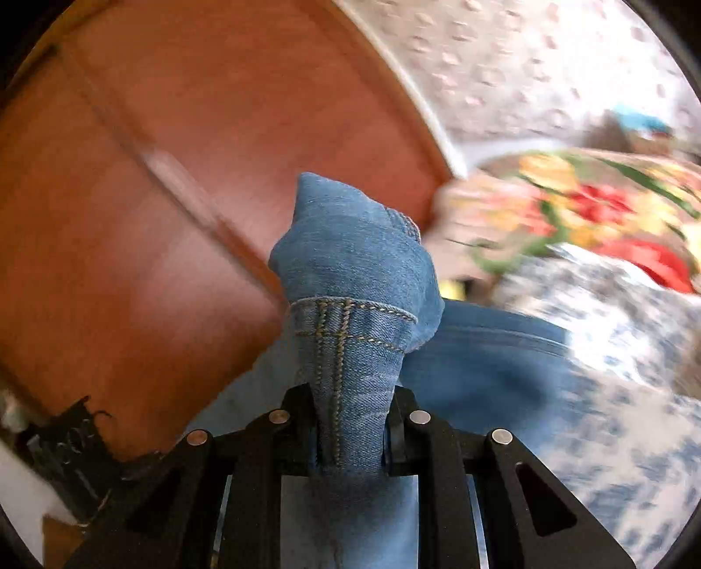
Say the depth of point 482,240. Reply in plain English.
Answer: It's about 58.7 centimetres away.
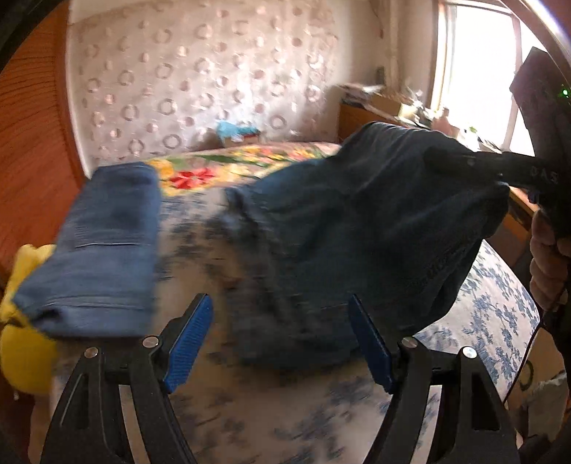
Say the depth of point 347,70. Reply in plain English.
Answer: It's about 165.0 centimetres away.
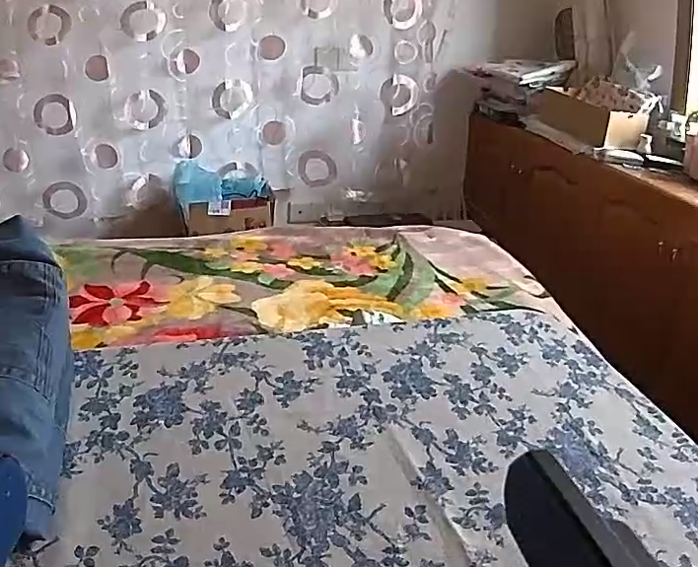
Say the depth of point 575,63. Reply in plain English.
Answer: It's about 203.3 centimetres away.
